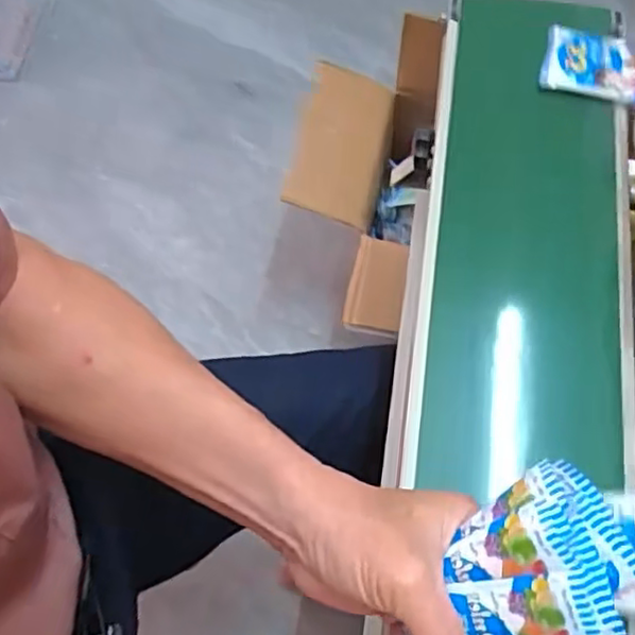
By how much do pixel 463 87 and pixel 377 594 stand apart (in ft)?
1.819

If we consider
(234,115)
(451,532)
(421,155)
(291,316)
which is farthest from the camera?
(234,115)

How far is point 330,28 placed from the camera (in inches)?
54.14

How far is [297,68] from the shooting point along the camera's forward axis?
134.0cm

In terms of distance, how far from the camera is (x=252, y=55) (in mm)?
1383

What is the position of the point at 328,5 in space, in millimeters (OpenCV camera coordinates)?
(27, -617, 1389)

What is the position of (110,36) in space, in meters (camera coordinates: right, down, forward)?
(-0.398, -0.552, 1.430)

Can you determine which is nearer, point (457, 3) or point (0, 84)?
point (457, 3)

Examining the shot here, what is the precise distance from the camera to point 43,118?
132.6 cm

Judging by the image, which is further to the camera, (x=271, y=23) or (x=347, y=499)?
(x=271, y=23)

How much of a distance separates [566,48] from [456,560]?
417mm

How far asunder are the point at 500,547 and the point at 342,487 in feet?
0.285

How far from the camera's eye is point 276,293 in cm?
117.7

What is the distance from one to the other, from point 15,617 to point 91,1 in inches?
53.48

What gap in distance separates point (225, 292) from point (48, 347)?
2.708 ft

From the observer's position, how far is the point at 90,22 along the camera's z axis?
56.36 inches

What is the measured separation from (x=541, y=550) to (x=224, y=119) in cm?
118.2

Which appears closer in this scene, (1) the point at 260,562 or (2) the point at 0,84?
(1) the point at 260,562

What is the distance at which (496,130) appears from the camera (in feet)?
2.454

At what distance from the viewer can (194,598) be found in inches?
39.64

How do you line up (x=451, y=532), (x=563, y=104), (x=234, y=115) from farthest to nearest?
(x=234, y=115)
(x=563, y=104)
(x=451, y=532)

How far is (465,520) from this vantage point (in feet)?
1.129

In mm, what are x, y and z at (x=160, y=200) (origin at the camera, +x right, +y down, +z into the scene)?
(-267, -205, 1261)
